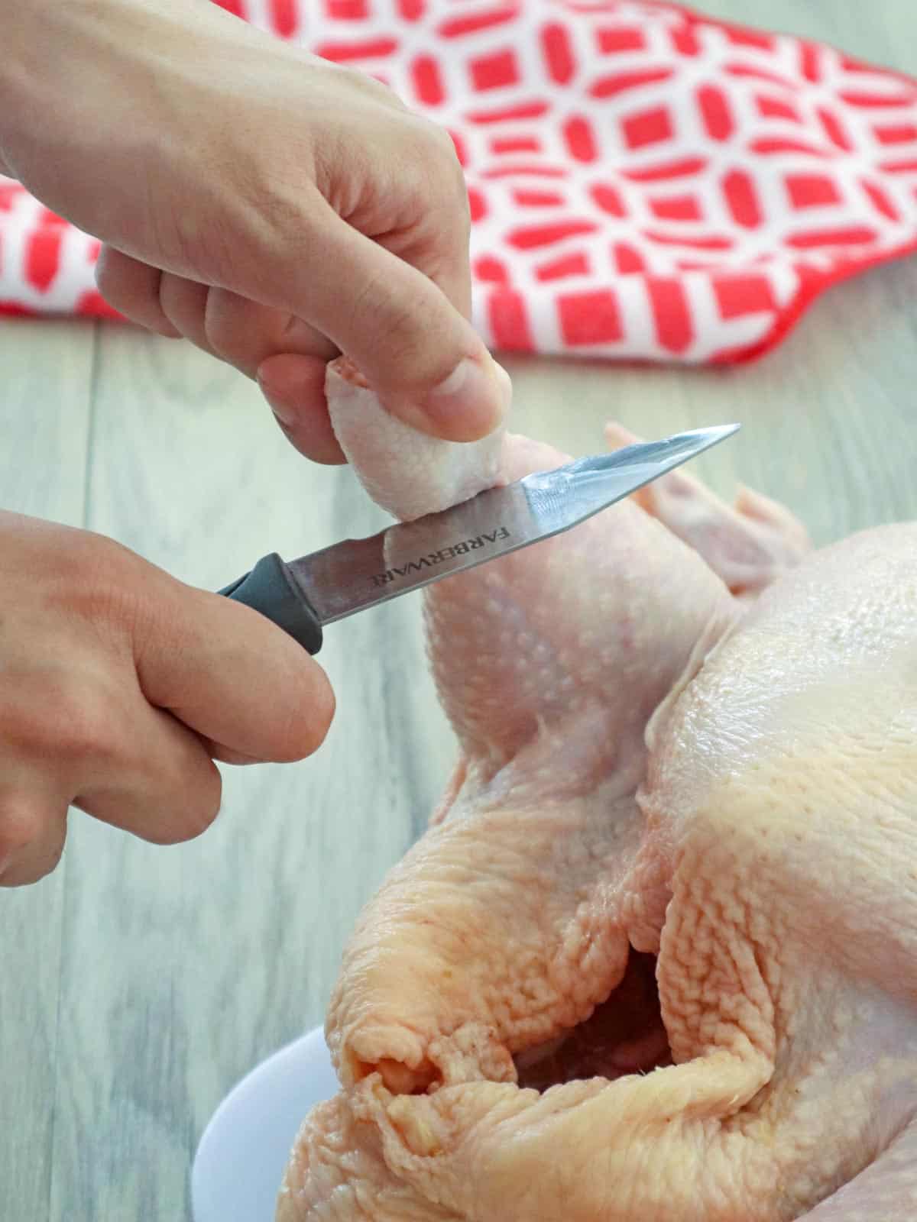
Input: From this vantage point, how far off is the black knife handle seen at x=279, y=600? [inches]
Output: Depth: 18.2 inches.
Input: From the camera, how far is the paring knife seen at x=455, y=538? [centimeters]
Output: The depth is 49.6 centimeters.
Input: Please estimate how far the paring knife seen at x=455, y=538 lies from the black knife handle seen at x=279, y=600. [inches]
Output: approx 2.0 inches
